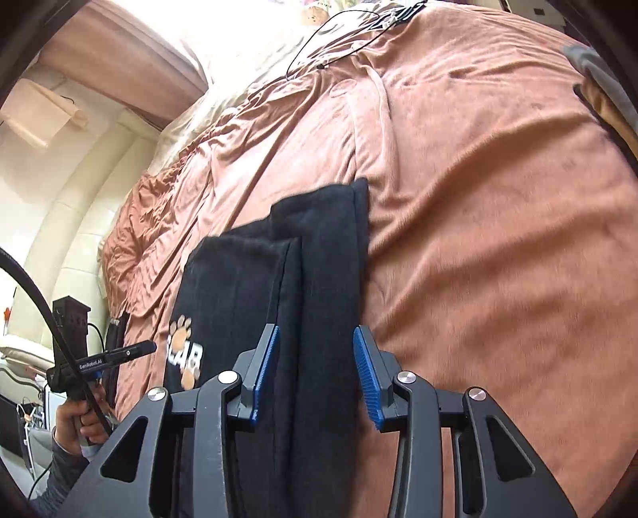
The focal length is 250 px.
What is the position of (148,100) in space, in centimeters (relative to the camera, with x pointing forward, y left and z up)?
(116.1, 119.0, 118.3)

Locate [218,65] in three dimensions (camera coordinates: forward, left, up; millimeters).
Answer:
(1051, 600, 1221)

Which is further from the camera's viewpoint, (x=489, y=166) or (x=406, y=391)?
(x=489, y=166)

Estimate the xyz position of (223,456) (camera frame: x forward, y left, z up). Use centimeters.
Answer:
(4.6, 2.3, -4.5)

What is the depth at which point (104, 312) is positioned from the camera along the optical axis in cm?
91.7

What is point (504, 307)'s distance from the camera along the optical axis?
0.314 feet

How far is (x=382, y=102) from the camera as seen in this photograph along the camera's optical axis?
0.218m

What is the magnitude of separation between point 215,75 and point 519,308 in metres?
1.671

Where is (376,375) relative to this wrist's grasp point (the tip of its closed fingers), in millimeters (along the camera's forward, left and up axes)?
(-49, -19, 0)

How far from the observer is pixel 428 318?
119 mm

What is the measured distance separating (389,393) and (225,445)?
2.03 inches

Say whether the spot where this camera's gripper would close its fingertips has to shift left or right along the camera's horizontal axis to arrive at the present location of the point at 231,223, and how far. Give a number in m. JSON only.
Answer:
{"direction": "left", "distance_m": 0.122}

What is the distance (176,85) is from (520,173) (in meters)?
1.840

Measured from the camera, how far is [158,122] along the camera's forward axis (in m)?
1.349

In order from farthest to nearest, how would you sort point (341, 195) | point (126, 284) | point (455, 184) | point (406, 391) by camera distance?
point (126, 284)
point (341, 195)
point (455, 184)
point (406, 391)

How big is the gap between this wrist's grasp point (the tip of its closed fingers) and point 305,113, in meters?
0.347

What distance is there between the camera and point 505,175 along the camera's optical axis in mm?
114

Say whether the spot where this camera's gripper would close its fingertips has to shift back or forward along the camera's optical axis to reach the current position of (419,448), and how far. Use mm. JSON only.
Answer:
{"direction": "back", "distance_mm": 81}

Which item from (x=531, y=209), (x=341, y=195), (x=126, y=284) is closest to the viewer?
(x=531, y=209)

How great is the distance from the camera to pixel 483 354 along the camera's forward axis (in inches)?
3.74

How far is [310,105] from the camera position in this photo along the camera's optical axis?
33.7cm

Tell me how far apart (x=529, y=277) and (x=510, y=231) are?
27 mm

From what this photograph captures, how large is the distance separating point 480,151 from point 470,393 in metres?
0.140

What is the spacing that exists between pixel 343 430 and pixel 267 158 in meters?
0.352

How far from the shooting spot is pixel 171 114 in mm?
1302

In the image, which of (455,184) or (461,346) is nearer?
(461,346)

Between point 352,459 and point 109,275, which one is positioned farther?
point 109,275
